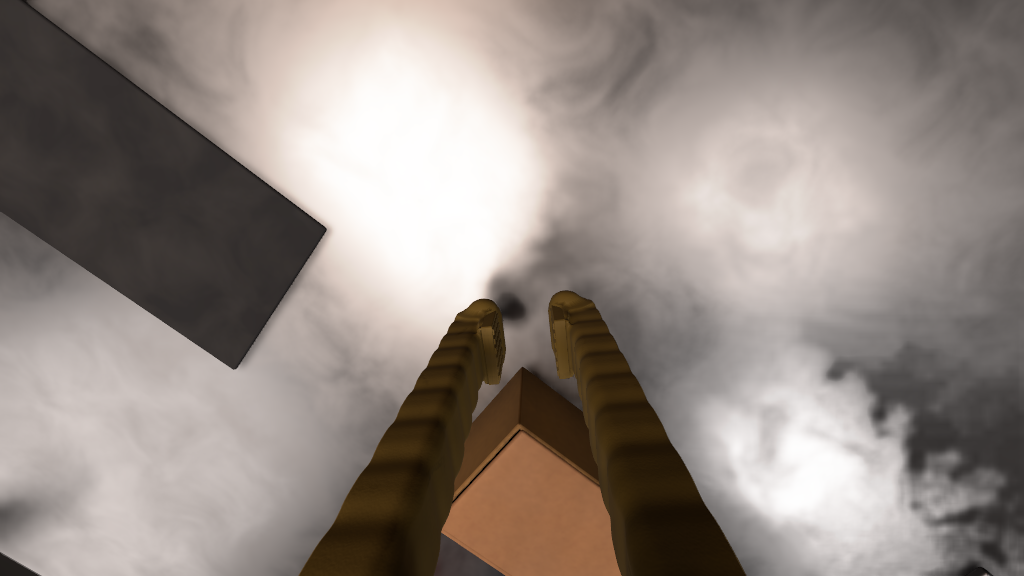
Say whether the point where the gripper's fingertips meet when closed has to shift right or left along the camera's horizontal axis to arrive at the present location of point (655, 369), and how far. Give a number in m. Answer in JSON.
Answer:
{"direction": "right", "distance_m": 0.097}

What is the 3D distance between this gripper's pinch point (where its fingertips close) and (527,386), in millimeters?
55

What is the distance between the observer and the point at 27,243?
0.946ft

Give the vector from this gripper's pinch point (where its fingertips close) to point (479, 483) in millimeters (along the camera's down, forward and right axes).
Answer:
(89, -6, -28)

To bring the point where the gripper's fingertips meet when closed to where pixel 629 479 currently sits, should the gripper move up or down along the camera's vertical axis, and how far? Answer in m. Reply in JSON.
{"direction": "down", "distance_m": 0.017}

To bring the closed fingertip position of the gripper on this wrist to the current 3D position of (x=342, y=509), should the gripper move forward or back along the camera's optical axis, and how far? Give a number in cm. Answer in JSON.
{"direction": "back", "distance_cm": 14.4}

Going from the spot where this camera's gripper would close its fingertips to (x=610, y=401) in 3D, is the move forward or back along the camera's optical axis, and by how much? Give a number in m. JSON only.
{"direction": "back", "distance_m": 0.112}

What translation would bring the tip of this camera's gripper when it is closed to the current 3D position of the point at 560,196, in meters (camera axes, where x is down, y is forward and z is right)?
(-0.087, 0.028, 0.024)

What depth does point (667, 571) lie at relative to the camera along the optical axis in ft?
0.214

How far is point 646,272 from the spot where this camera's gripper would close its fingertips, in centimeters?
9.9

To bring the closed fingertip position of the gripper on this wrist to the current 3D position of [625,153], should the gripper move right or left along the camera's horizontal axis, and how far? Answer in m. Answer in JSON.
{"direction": "right", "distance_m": 0.065}

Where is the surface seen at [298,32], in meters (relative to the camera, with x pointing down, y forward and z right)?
(-0.161, 0.244, -0.134)

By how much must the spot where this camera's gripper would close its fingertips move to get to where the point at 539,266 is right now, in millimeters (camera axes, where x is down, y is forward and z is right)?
(-40, 40, 10)

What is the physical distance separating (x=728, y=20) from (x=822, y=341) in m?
0.221

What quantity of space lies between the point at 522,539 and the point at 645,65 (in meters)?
0.299

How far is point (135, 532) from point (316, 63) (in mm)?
438

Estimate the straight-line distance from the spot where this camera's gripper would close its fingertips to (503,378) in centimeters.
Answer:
7.8

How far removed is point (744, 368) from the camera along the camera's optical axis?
0.927ft

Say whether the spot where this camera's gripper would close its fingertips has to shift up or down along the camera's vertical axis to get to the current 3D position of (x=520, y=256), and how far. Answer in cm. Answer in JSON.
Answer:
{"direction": "up", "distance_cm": 4.7}

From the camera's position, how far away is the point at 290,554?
0.349m
